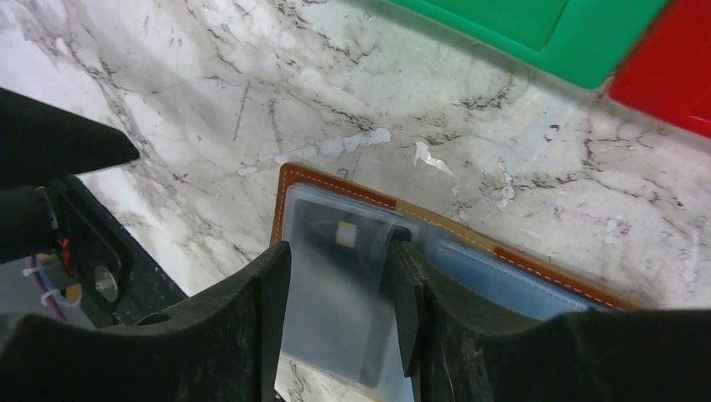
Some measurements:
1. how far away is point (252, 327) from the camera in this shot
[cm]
9.3
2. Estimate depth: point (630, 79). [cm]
7.7
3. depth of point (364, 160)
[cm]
15.5
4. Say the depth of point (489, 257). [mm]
133
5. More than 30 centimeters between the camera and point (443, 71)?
no
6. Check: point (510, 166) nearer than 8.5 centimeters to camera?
no
